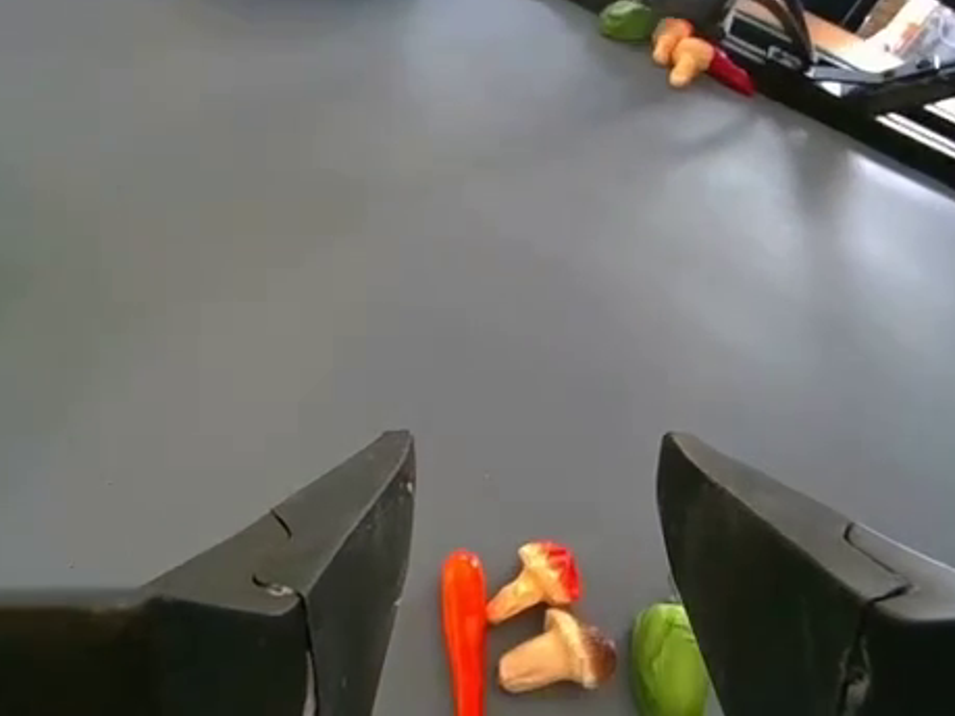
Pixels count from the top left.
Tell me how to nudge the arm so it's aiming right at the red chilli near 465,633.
13 mm left and 103 mm down
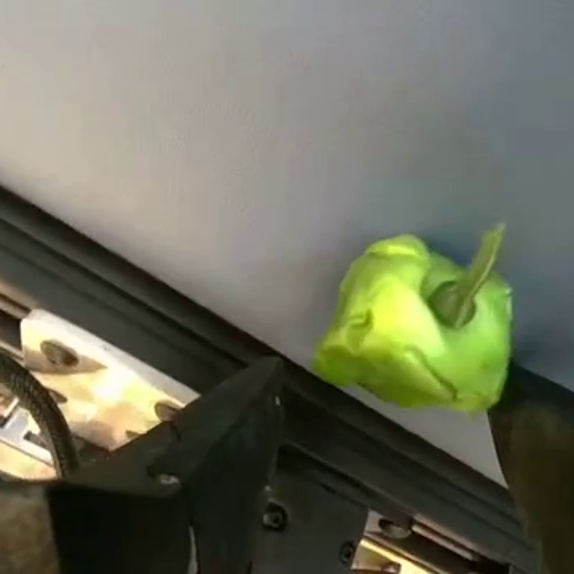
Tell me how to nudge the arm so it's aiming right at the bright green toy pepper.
2 mm right and 22 mm up
